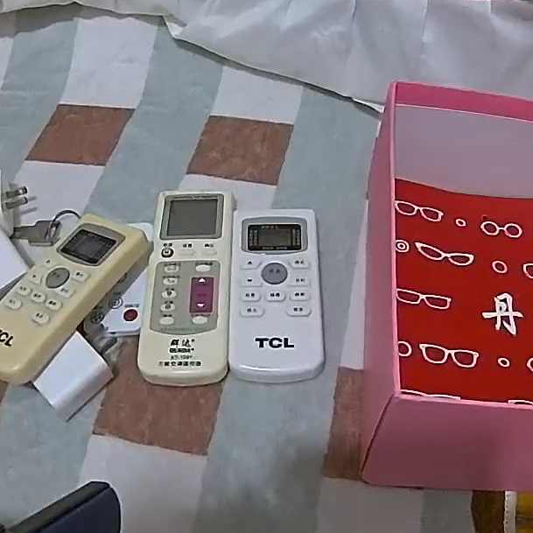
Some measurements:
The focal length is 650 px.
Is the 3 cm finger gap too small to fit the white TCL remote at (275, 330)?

yep

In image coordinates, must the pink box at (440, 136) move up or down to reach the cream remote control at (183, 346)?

down

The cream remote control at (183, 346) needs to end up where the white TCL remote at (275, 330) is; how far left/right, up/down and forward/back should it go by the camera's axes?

right: 5.3 cm, then up: 0.9 cm, then forward: 1.1 cm

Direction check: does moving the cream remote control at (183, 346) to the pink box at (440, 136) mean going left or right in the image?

right

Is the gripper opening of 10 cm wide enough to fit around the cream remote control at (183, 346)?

yep

